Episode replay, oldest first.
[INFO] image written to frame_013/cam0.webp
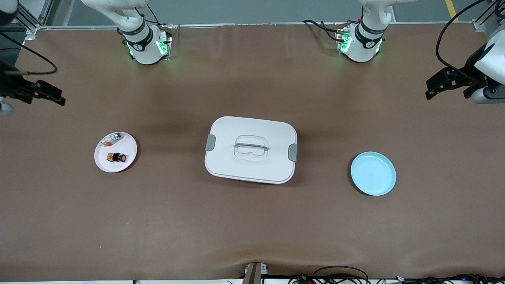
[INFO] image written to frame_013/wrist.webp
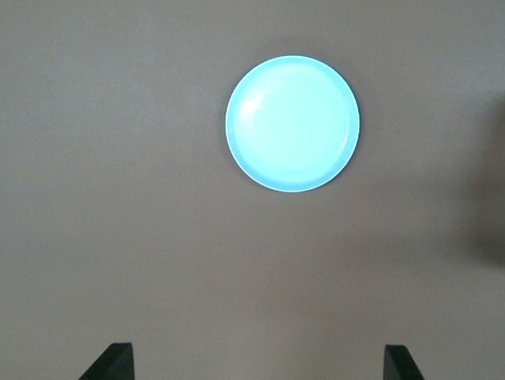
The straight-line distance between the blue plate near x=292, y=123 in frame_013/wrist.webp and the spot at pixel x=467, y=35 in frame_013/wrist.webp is 10.4 inches.
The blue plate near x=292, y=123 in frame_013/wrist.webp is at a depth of 23.6 inches.
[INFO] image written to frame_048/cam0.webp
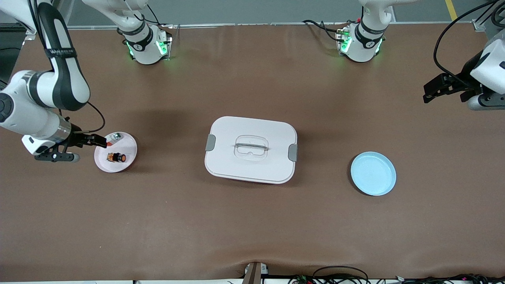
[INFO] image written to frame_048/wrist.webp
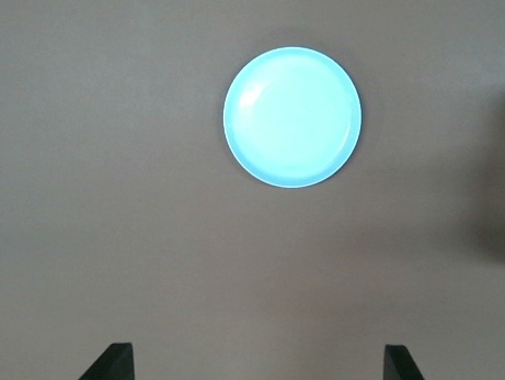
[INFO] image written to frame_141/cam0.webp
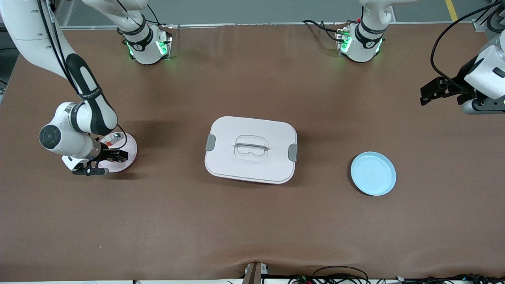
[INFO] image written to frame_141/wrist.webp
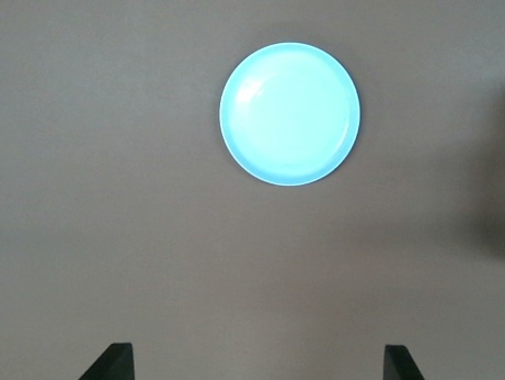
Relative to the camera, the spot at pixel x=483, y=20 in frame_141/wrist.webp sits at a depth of 20.8 inches.
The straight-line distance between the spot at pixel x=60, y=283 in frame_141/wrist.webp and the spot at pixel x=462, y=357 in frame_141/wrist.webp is 24.5 inches.
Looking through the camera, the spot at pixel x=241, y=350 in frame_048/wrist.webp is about 25.7 inches away.
